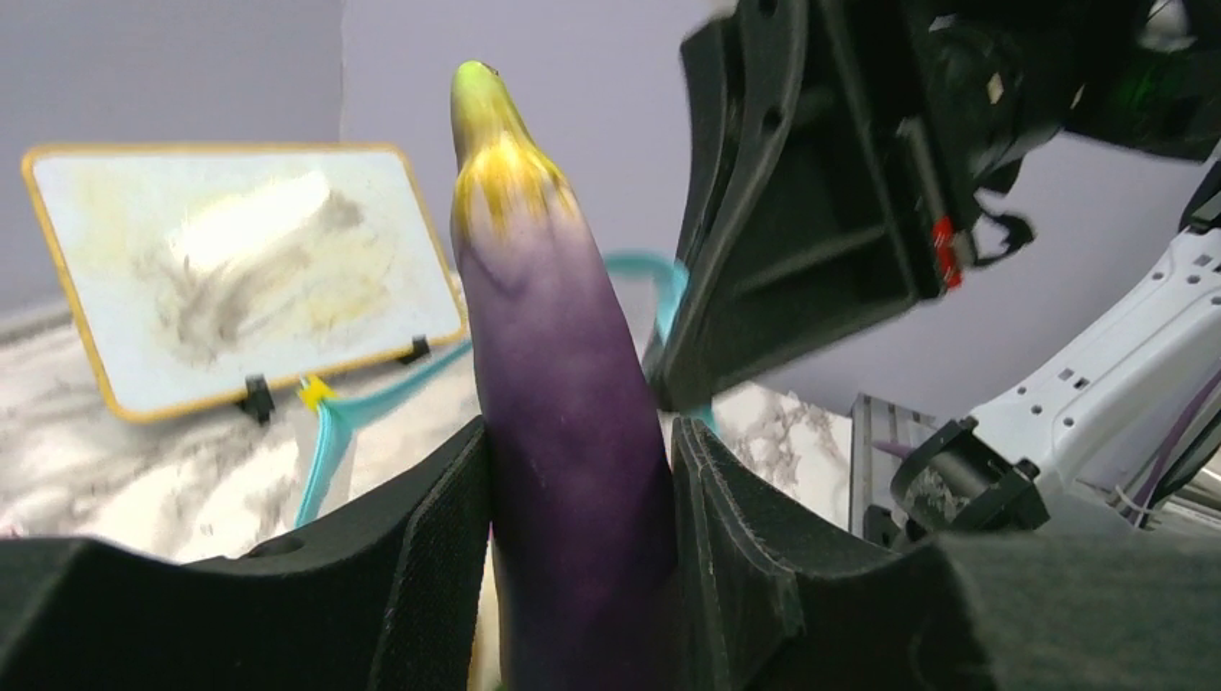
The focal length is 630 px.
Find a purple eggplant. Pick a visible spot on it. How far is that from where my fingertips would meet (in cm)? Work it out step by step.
Where the fingertips would meet: pixel (585, 431), depth ≈ 14.9 cm
Purple eggplant: pixel (582, 485), depth ≈ 12.4 cm
Ahead = object depth − fingertip depth = 12.4 − 14.9 = -2.5 cm
Right of the fingertips ≈ 0.1 cm
Down from the fingertips ≈ 0.8 cm
Straight-line distance = √(ahead² + right² + down²) = √((-2.5)² + 0.1² + 0.8²) = 2.6 cm
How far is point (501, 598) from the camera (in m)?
0.136
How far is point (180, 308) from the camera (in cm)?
47.3
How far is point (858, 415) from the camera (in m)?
0.717
